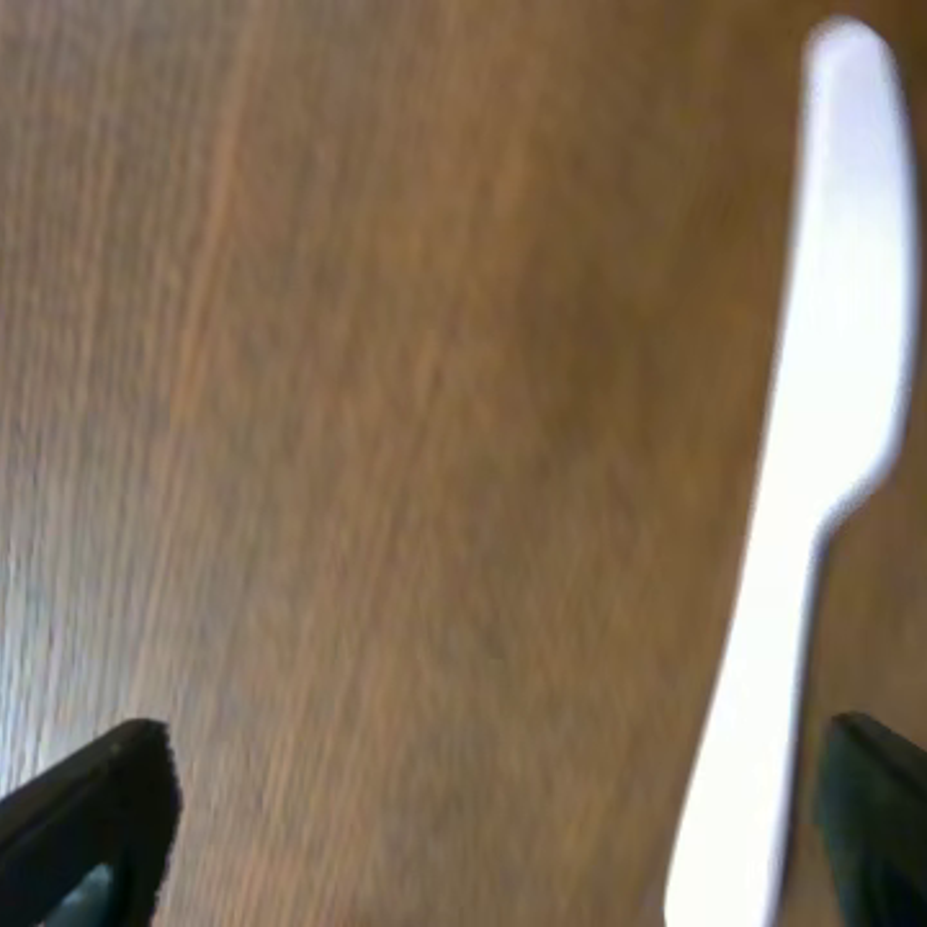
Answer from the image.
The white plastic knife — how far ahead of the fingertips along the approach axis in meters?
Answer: 0.069 meters
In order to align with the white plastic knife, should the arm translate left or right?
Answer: right
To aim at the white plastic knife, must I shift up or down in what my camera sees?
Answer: up
